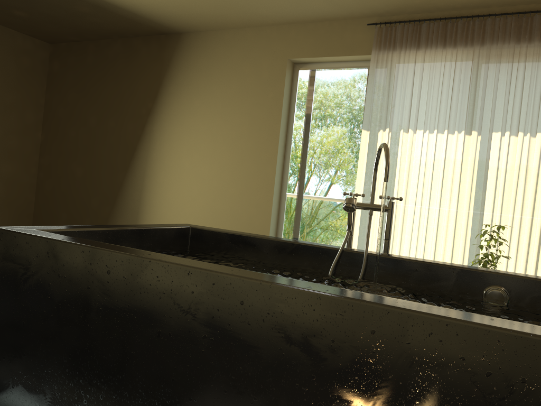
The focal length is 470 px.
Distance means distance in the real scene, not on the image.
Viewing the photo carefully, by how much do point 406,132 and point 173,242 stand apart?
255 centimetres

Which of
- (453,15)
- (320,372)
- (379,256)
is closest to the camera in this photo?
(320,372)

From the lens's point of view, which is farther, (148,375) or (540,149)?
(540,149)

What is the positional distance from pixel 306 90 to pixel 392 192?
142 cm

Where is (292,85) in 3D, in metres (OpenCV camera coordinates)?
(0.23, -1.13, 4.81)

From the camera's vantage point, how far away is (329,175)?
460cm

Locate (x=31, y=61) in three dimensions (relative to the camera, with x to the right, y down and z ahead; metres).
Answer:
(-3.10, -1.75, 6.08)

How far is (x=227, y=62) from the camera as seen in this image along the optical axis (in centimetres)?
499

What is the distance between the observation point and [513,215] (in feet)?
12.0

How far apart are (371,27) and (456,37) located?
76cm

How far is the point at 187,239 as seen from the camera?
2391 mm

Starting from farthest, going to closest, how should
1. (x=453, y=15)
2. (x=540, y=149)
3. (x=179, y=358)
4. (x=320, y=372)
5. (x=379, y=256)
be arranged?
(x=453, y=15) → (x=540, y=149) → (x=379, y=256) → (x=179, y=358) → (x=320, y=372)

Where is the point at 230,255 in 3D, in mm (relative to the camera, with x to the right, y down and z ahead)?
(-195, 289, 2285)

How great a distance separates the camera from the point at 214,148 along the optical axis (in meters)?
5.02

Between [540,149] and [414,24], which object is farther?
[414,24]

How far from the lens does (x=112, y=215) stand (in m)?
5.65

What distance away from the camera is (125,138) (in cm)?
561

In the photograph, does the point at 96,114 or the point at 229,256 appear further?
the point at 96,114

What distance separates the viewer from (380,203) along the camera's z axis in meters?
4.16

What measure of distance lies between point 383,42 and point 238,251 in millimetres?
2794

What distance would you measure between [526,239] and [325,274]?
2.39 m

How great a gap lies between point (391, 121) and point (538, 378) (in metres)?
3.48

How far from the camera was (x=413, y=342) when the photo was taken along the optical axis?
944 millimetres
